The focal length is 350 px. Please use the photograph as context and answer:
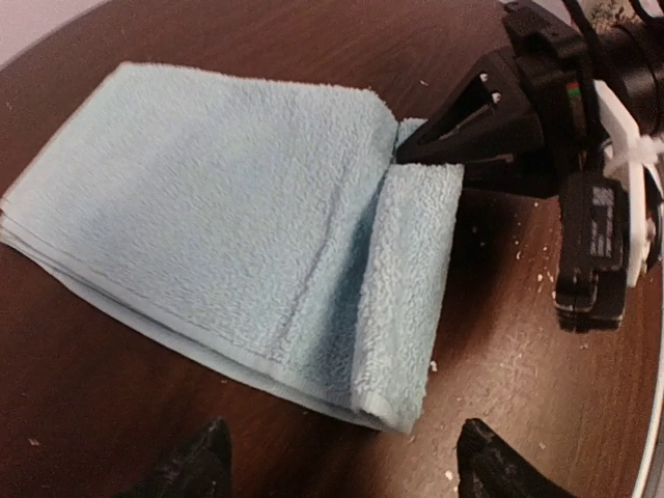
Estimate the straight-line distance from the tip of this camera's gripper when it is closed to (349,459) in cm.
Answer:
4.5

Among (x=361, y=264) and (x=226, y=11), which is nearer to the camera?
(x=361, y=264)

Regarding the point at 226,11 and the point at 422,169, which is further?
the point at 226,11

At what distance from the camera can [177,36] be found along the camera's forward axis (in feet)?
0.867

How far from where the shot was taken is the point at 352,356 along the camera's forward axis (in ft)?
0.468

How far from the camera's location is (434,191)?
0.158 m

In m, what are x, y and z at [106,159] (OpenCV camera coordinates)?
(-0.144, -0.062, 0.175)

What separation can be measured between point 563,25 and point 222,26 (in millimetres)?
306

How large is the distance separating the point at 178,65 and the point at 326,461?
29.7 centimetres

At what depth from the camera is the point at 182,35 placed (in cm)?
26.6

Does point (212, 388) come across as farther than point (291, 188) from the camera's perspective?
No

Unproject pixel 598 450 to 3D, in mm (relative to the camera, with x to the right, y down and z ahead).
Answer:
(138, 103, 133)

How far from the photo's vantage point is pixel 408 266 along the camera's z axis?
143 millimetres

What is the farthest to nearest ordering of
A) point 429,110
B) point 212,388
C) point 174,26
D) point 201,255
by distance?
point 174,26, point 429,110, point 201,255, point 212,388

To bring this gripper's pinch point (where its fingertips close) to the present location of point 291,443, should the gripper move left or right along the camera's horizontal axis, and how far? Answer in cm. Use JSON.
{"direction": "left", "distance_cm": 2.1}

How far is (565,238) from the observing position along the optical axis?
0.092 metres

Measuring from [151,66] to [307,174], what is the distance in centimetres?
16.3

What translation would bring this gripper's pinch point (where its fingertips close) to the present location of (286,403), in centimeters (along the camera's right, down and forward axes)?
(-2.4, 0.7, 4.3)

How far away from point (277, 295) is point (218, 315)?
0.091 ft

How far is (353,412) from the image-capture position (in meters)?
0.136

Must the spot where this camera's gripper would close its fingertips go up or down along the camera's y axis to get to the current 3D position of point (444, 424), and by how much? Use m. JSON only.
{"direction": "down", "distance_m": 0.020}

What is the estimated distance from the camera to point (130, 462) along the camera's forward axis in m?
0.114

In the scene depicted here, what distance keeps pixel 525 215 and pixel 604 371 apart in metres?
0.109

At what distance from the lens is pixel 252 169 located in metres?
0.176

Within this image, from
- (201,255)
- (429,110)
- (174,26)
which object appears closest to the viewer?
(201,255)

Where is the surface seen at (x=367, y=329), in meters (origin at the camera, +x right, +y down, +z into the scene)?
(0.010, 0.026, 0.127)

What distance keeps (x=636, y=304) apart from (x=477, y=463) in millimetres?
193
